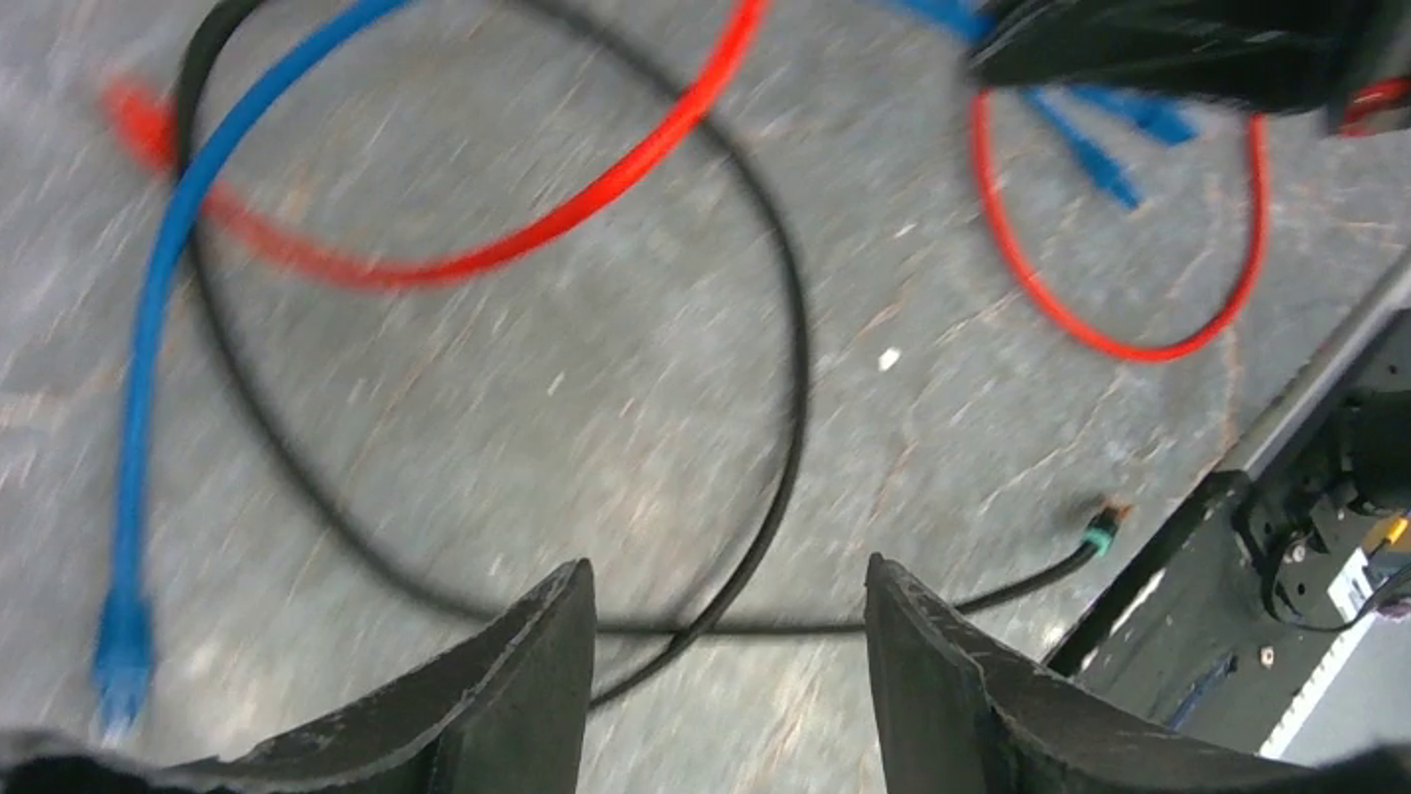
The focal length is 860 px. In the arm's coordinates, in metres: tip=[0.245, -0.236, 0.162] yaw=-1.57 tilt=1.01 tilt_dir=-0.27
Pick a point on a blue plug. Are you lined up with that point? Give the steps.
Blue plug: pixel (123, 661)
Spot straight below the gripper: (561, 560)
Gap right in the image: about -0.123 m
Gap up in the image: about -0.026 m
Image right, in the arm's axes = (cos(yaw), sin(yaw)) = (cos(-1.57), sin(-1.57)) = (0.001, -1.000)
Image up, in the arm's axes = (-sin(yaw), cos(yaw)) = (1.000, 0.001)
Move = gap right * image right + gap up * image up = -0.123 * (0.001, -1.000) + (-0.026) * (1.000, 0.001) = (-0.026, 0.123) m
Goal = tip + move = (0.245, -0.236) + (-0.026, 0.123) = (0.219, -0.113) m
Distance to move = sqrt((-0.026)^2 + 0.123^2) = 0.126 m
Lined up (within 0.02 m)? 0.126 >= 0.02, so no
